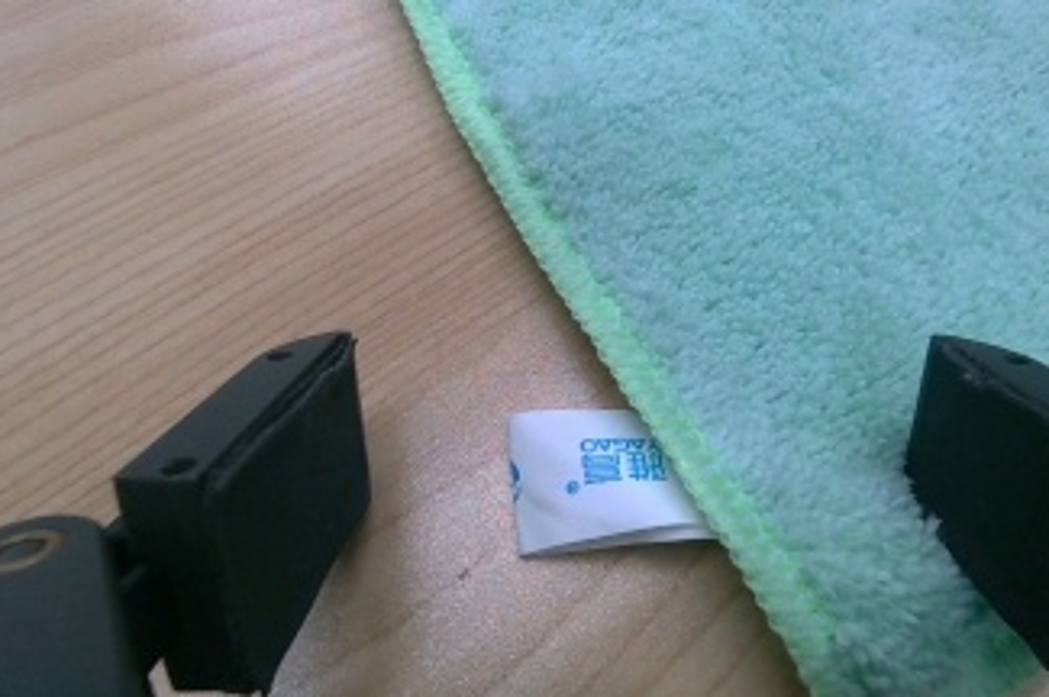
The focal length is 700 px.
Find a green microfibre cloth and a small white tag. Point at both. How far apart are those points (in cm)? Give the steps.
Green microfibre cloth: pixel (814, 182), depth ≈ 11.2 cm
Small white tag: pixel (601, 498), depth ≈ 9.9 cm
Gap across the image ≈ 5.9 cm
Depth gap = 11.2 - 9.9 = 1.3 cm
Straight-line distance = sqrt(gap across the image^2 + depth gap^2) = sqrt(5.9^2 + 1.3^2) = 6.0 cm
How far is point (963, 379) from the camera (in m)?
0.079
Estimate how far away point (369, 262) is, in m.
0.118
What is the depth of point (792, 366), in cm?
9.6
